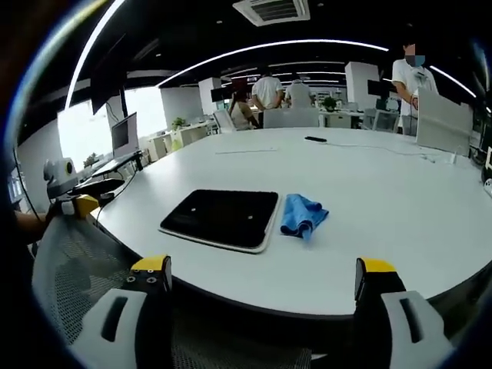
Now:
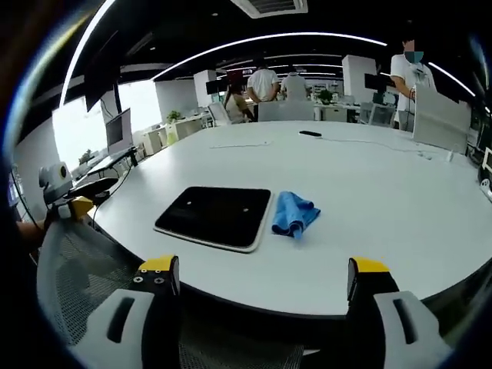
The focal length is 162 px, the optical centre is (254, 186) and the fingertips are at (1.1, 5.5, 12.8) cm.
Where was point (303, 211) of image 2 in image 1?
[311, 212]
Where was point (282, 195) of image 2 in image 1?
[290, 197]
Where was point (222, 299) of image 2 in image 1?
[230, 300]
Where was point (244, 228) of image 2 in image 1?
[252, 229]
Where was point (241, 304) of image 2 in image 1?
[248, 305]
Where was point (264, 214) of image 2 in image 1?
[271, 215]
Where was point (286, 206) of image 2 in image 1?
[294, 207]
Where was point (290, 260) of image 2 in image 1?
[298, 260]
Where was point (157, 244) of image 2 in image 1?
[162, 244]
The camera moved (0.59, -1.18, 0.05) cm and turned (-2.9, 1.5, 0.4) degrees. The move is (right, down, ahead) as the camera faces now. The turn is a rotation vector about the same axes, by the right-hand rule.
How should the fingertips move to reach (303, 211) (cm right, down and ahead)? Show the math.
Same point in image 1: (311, 212)
Lens distortion: small
With the camera's turn undone = (311, 212) rotated by (2.9, -1.5, -0.4) degrees = (306, 203)
Parallax in y = 203 - 211 = -8 px, too small to triangulate
Depth by eye ≈ 26.8 cm
Right of the camera ≈ 8.4 cm
Down from the camera ≈ 4.3 cm
Offset = (right, down, depth) - fingertips = (8.4, 4.3, 26.8) - (1.1, 5.5, 12.8) = (7.3, -1.2, 14.0) cm
If I closed now, would that point be between the fingertips? no
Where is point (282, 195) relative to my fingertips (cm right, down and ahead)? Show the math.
Same point in image 1: (290, 197)
Lens distortion: small
With the camera's turn undone = (290, 197) rotated by (2.9, -1.5, -0.4) degrees = (286, 189)
Parallax in y = 189 - 195 = -6 px, too small to triangulate
Depth by eye ≈ 30.7 cm
Right of the camera = (x - centre x) * depth / focal length = (282 - 254) * 30.7 / 162 = 5.3 cm
Down from the camera = (y - centre y) * depth / focal length = (195 - 186) * 30.7 / 162 = 1.7 cm
Offset = (right, down, depth) - fingertips = (5.3, 1.7, 30.7) - (1.1, 5.5, 12.8) = (4.2, -3.8, 17.9) cm
If I closed now, would that point be between the fingertips? no
